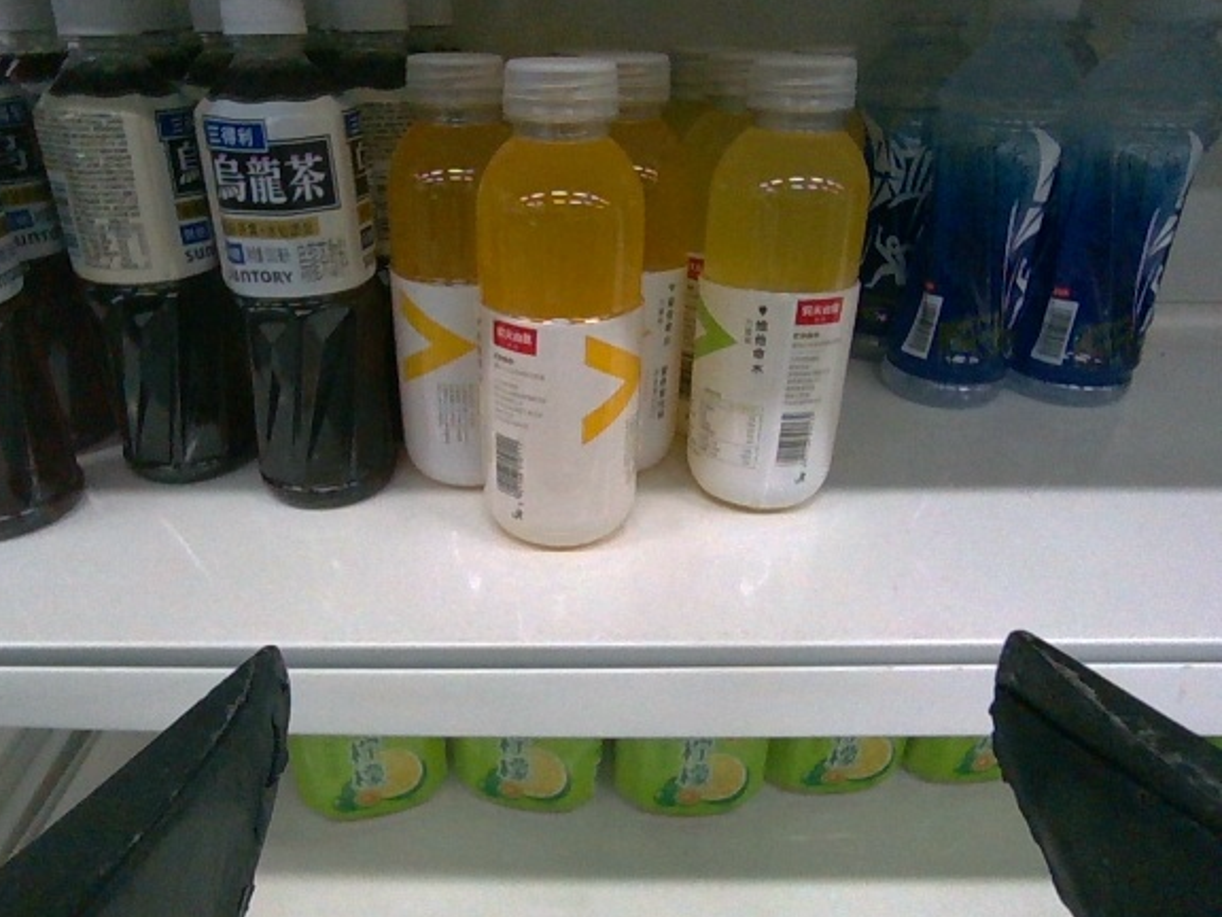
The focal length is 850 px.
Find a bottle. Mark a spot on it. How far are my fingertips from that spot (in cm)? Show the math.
Where the fingertips would meet: pixel (635, 669), depth ≈ 10.1 cm
Bottle: pixel (559, 202), depth ≈ 29.5 cm
Forward = object depth − fingertip depth = 29.5 − 10.1 = 19.4 cm
Right of the fingertips ≈ -0.9 cm
Down from the fingertips ≈ -11.9 cm
Distance = √(forward² + right² + down²) = √(19.4² + (-0.9)² + (-11.9)²) = 22.8 cm
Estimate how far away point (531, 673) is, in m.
0.31
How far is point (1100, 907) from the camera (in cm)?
8.3
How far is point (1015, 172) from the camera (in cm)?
43.5
